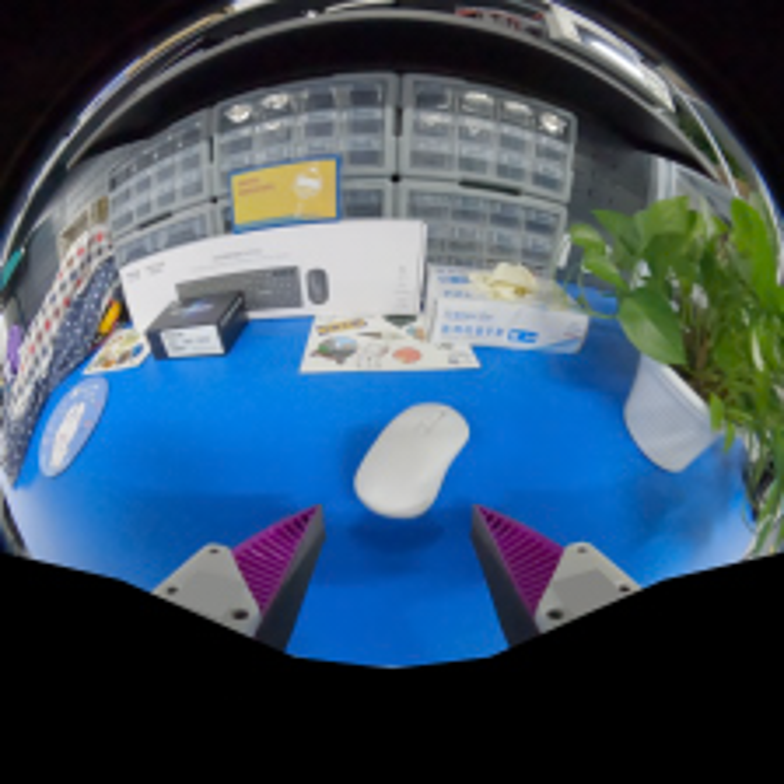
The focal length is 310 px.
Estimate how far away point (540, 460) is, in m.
0.256
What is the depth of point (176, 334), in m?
0.333
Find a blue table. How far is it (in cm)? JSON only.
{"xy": [211, 491], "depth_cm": 22.0}
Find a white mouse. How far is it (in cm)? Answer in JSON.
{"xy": [411, 456], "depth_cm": 22.6}
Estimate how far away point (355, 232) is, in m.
0.352
